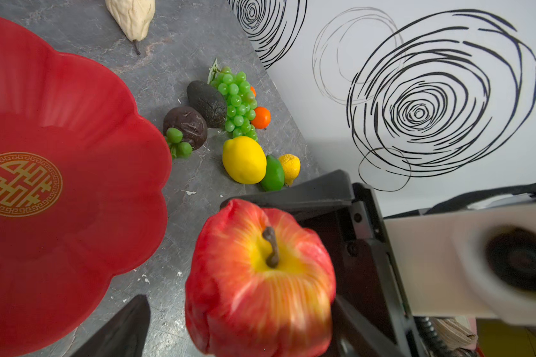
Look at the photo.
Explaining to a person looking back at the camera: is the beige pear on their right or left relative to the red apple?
right
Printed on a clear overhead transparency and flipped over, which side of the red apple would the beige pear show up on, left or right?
right
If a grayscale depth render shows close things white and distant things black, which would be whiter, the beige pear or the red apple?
the red apple
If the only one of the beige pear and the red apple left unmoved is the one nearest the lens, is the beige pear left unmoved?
no
